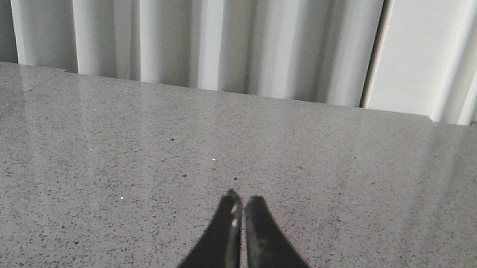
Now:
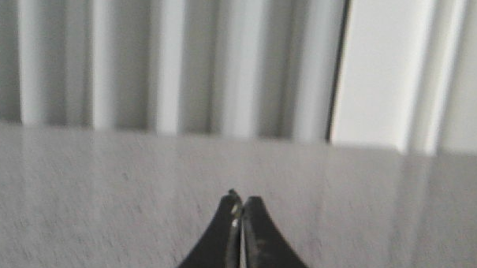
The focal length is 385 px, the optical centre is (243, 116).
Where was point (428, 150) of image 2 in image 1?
[461, 119]
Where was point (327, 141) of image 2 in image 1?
[360, 109]
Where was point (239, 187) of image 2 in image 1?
[270, 155]
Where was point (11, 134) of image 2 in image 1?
[69, 84]
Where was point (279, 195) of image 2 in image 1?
[308, 167]
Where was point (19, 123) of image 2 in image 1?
[76, 74]
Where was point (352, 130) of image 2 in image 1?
[387, 97]
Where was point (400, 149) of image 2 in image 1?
[433, 116]
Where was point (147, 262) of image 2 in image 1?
[192, 229]
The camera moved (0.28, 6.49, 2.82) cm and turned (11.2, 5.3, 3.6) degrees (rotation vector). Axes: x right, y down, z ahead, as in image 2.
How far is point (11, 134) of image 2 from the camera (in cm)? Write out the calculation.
Same point in image 1: (69, 84)
Lens distortion: small
Without the rotation = (69, 84) rotated by (-11.2, -5.3, -3.6) degrees = (24, 173)
Parallax in y = 173 - 134 = 39 px
Pixels from centre = 173 - 116 = 57 px
Depth = (focal length · move down - pixels from centre · move ahead) / parallax = (385 · 6.49 - 57 · 2.82) / 39 = (2498.65 - 160.74) / 39 = 2337.91 / 39 = 59.9 cm
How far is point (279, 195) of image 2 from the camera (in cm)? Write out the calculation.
Same point in image 1: (308, 167)
Lens distortion: small
Without the rotation = (308, 167) rotated by (-11.2, -5.3, -3.6) degrees = (279, 242)
Parallax in y = 242 - 195 = 47 px
Pixels from centre = 242 - 116 = 126 px
Depth = (focal length · move down - pixels from centre · move ahead) / parallax = (385 · 6.49 - 126 · 2.82) / 47 = (2498.65 - 355.32) / 47 = 2143.33 / 47 = 45.6 cm
